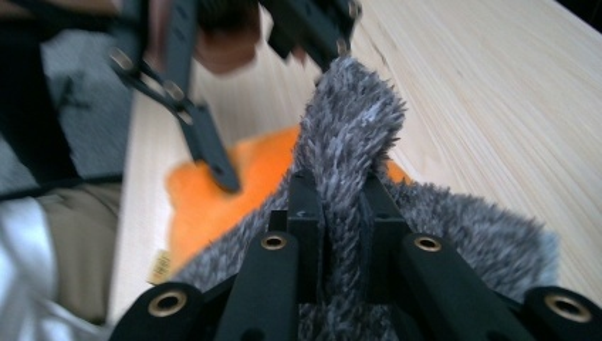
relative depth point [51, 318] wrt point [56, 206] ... -6.2 cm
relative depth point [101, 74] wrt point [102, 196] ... 97.0 cm
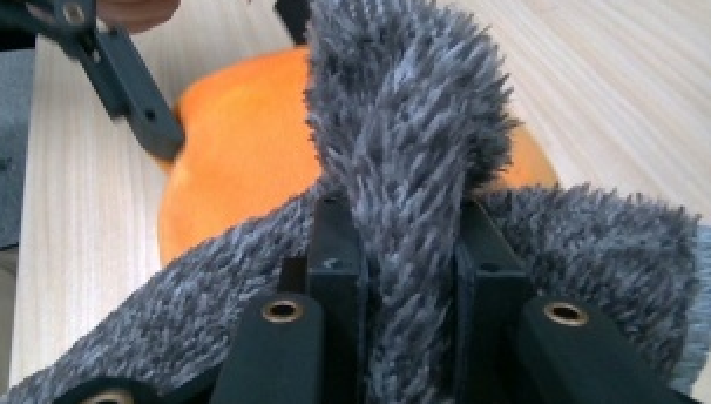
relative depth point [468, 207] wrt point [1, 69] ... -136.3 cm
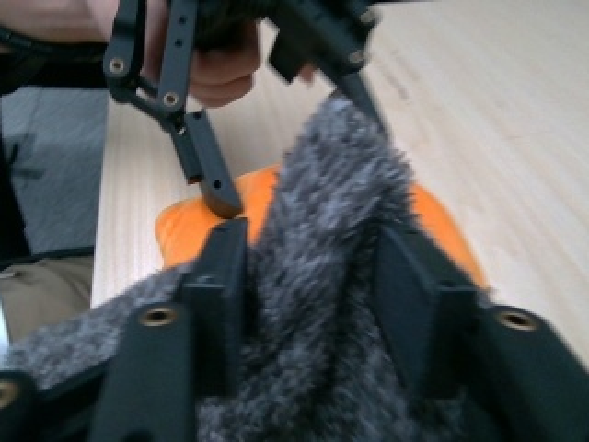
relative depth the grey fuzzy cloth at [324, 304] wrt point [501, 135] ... -25.5 cm
